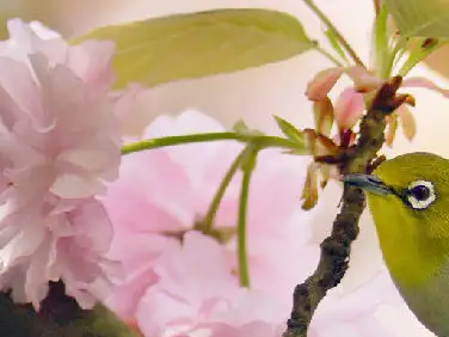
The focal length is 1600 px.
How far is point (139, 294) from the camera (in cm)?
44.7
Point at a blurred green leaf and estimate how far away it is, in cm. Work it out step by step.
Position in the image: (202, 44)
Edge pixels: (75, 40), (305, 32)
Size in pixels = √((305 - 75)² + (40 - 32)²) = 230 px
True size ≈ 5.9 cm
Distance from the camera = focal length × true size / size in pixels = 1600 × 5.9 / 230 = 41.0 cm
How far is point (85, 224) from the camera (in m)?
0.404
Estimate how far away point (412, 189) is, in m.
0.464
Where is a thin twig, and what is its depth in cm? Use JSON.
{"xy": [319, 280], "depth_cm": 38.4}
